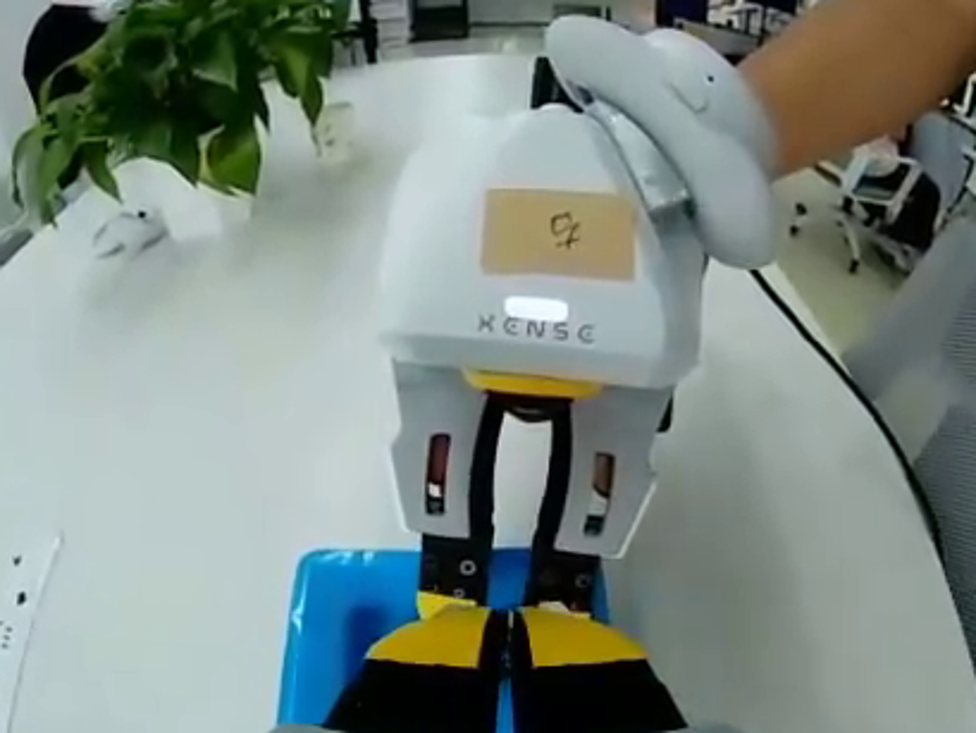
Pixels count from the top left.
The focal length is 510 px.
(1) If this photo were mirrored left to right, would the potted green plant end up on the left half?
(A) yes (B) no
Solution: (B)
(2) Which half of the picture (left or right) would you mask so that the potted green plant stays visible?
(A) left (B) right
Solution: (B)
